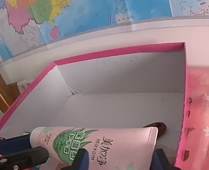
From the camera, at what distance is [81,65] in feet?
1.186

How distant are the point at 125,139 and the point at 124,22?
0.799 ft

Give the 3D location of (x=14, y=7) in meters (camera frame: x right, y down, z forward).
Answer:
(-0.263, -0.233, 0.399)

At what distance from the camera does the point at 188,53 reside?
0.278 meters

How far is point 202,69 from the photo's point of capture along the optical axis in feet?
0.868

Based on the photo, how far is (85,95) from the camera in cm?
40.9

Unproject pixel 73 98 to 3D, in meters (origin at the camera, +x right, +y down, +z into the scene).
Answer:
(-0.079, 0.033, 0.417)

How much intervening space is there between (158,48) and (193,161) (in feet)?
0.607

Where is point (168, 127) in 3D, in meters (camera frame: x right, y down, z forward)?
(0.103, 0.067, 0.245)

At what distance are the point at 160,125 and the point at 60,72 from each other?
26.9 centimetres

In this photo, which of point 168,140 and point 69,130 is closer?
point 69,130

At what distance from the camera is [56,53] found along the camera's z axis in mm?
432

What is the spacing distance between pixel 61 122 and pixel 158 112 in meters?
0.210

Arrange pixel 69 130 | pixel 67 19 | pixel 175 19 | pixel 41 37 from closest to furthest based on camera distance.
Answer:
pixel 69 130, pixel 175 19, pixel 67 19, pixel 41 37

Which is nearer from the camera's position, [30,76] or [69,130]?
[69,130]

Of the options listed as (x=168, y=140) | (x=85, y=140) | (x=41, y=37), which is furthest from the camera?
(x=41, y=37)

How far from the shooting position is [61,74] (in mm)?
406

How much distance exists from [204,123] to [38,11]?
43.8cm

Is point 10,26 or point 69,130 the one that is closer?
point 69,130

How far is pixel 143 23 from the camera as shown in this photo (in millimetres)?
286

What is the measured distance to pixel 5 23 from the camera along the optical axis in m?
0.457

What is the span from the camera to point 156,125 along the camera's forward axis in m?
0.244

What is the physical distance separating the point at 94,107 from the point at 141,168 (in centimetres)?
25.9
